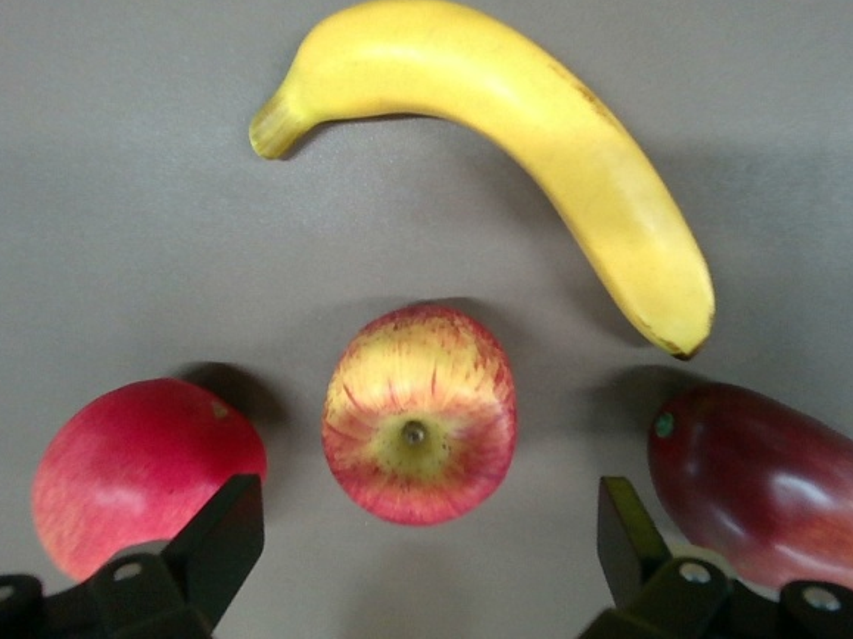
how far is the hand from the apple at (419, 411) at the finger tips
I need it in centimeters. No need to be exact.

approximately 3 centimeters

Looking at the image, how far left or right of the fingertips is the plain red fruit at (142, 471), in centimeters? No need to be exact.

left 10 centimeters

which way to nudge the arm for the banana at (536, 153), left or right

right

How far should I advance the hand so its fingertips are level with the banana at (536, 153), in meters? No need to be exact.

approximately 0.04 meters

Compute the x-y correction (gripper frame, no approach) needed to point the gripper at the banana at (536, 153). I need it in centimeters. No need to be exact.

right 3 centimeters, then up 11 centimeters

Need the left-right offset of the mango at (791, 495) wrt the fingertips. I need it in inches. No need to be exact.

right 5 inches

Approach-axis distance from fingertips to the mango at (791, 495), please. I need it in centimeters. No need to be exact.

approximately 3 centimeters

